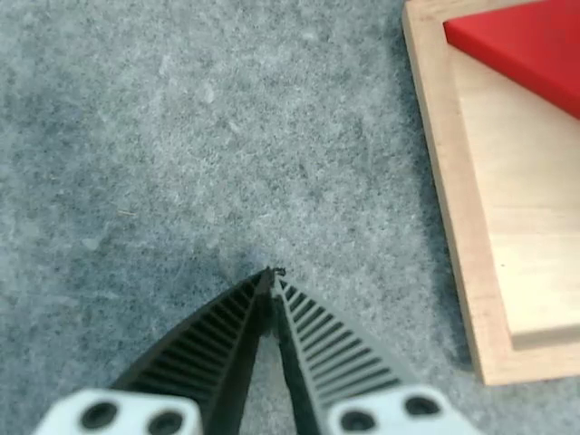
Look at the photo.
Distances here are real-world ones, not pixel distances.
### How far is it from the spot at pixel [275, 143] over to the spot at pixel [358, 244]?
Just about 4.4 cm.

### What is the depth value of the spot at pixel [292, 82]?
14.1 cm, roughly.

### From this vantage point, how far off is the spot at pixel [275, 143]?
14.0 cm or so.

